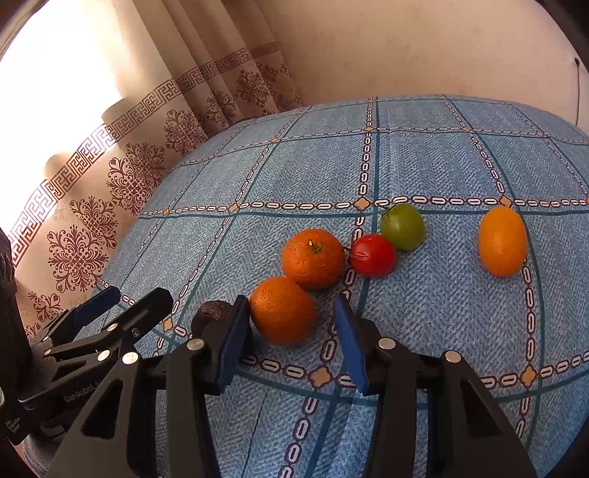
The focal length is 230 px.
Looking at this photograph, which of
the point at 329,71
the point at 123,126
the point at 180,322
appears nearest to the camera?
the point at 180,322

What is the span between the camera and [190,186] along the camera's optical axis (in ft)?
0.992

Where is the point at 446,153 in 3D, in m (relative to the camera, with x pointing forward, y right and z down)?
(0.176, 0.148, -0.084)

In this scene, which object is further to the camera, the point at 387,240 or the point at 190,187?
the point at 190,187

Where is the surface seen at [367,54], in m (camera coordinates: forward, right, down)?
(0.676, 0.302, -0.755)

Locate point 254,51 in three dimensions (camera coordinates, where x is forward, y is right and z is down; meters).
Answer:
(0.704, -0.164, -0.784)

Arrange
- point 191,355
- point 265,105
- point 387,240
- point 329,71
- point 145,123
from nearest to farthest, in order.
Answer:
point 191,355
point 387,240
point 145,123
point 265,105
point 329,71

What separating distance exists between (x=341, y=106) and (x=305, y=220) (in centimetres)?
26.8

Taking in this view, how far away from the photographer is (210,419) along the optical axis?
0.105 meters

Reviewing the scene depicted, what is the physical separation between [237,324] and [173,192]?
295 mm

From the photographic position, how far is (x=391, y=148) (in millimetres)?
206

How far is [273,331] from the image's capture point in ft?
0.353

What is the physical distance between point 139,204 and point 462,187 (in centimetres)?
49.2

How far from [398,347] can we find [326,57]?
3.492 feet

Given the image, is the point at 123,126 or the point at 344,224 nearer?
the point at 344,224

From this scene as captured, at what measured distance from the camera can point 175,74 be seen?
1.298 ft

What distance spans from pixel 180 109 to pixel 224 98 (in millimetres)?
164

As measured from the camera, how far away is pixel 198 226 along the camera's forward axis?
229 millimetres

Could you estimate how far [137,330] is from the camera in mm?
95

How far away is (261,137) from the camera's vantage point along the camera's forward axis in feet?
1.051

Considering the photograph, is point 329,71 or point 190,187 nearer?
point 190,187

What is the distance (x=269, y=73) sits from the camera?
0.794 m

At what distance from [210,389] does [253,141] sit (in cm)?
33.0
